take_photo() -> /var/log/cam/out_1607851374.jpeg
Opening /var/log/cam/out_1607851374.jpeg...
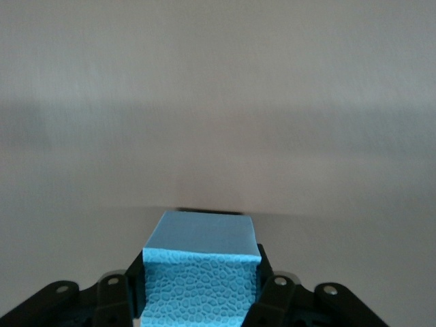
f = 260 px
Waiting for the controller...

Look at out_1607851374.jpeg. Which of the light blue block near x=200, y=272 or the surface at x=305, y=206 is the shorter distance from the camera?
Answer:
The light blue block near x=200, y=272
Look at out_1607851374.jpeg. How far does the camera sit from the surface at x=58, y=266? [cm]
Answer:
About 20.9 cm
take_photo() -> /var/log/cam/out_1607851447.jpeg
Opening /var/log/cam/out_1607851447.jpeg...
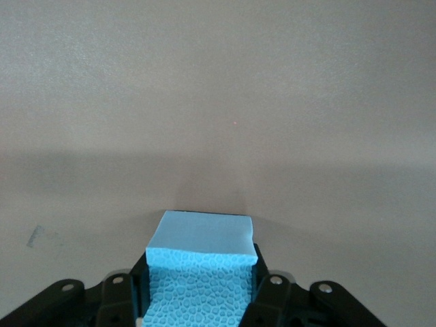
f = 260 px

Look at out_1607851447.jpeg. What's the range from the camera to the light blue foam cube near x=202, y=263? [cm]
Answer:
About 12.8 cm
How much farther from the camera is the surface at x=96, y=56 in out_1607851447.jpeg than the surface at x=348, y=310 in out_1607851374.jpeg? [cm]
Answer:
7.8 cm
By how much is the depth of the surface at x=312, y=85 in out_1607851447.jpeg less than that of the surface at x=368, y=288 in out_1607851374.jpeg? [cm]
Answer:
3.0 cm
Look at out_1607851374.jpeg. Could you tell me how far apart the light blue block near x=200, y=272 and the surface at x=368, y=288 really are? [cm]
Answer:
About 15.0 cm
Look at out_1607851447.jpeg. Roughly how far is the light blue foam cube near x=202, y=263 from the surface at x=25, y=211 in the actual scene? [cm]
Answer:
About 15.0 cm
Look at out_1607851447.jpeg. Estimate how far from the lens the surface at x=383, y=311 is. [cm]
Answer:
About 19.7 cm
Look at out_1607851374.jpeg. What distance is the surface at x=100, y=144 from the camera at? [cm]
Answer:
About 18.7 cm
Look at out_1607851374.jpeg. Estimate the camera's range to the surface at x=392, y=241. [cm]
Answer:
About 19.2 cm
